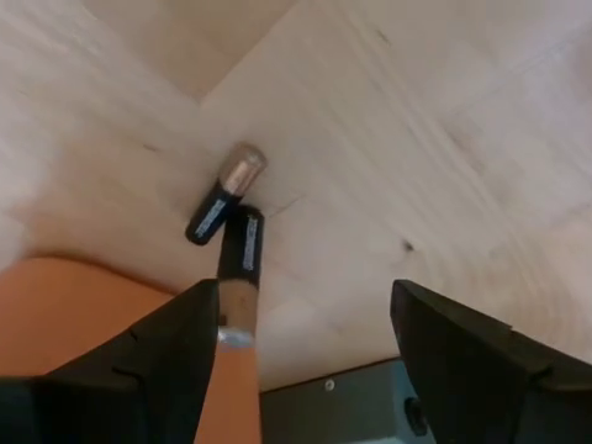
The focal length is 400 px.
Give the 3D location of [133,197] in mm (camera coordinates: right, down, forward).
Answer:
(-57, -9, 137)

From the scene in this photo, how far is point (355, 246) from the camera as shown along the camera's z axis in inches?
6.05

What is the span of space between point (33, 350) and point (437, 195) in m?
0.148

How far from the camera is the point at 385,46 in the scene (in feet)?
0.322

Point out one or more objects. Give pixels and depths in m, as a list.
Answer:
- orange tray (48,313): 0.141 m

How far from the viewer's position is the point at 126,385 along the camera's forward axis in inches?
2.07

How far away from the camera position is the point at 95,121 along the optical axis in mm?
115

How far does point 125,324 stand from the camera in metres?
0.154

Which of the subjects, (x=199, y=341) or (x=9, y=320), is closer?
(x=199, y=341)

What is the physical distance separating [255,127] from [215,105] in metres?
0.013

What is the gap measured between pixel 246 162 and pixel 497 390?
87 millimetres

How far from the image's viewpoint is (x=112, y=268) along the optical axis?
16.7cm

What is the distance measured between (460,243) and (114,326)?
0.447 ft

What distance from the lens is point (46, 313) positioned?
0.462ft

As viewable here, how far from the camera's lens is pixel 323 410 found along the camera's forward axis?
0.227 meters

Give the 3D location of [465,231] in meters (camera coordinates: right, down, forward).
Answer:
(0.061, 0.003, 0.147)

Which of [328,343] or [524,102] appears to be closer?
[524,102]

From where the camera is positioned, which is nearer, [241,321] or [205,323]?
[205,323]
